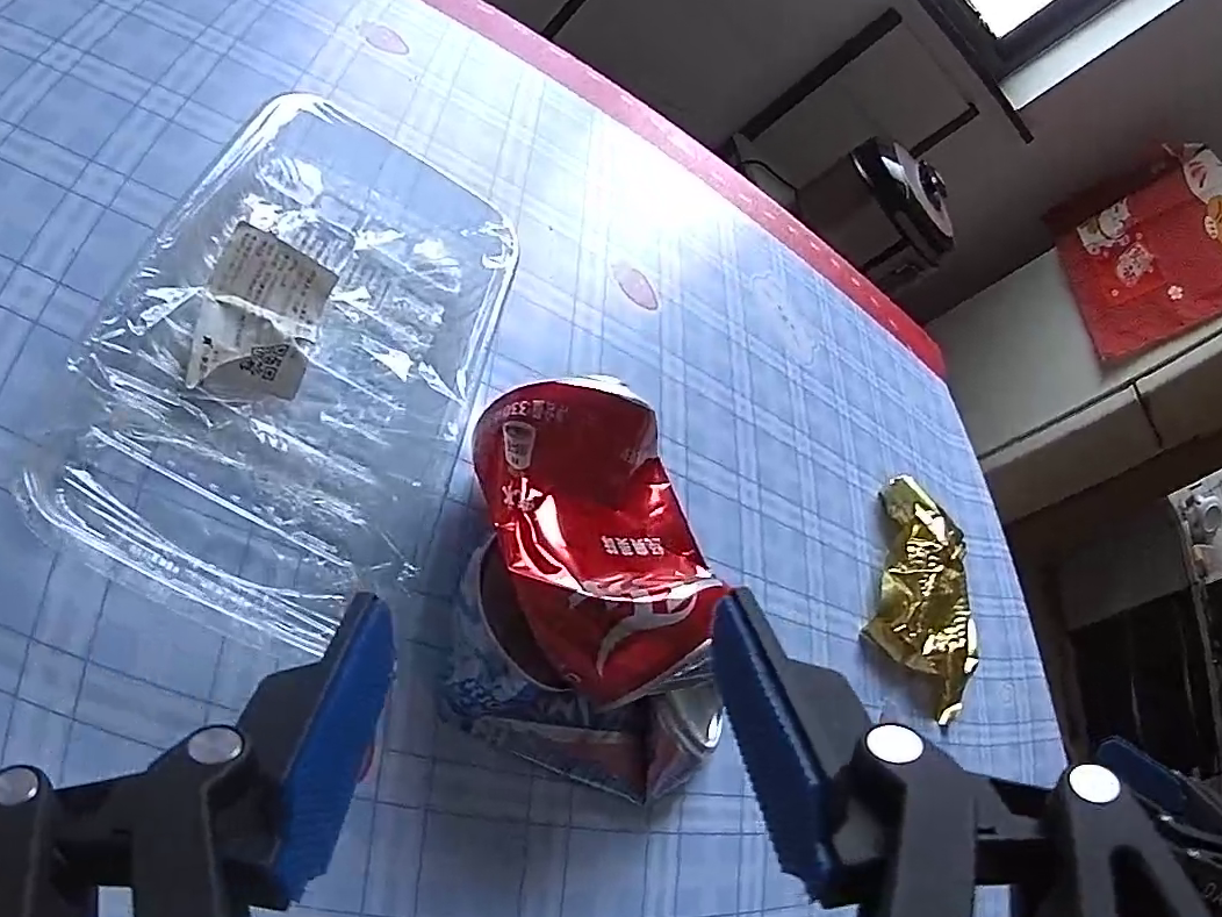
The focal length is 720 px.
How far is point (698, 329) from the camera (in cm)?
36.7
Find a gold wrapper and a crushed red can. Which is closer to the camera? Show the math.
Gold wrapper: pixel (919, 628), depth ~ 36.1 cm
Crushed red can: pixel (597, 549), depth ~ 21.4 cm
Depths: 21.4 < 36.1
Answer: crushed red can
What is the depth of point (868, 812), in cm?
6.7
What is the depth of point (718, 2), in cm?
109.6
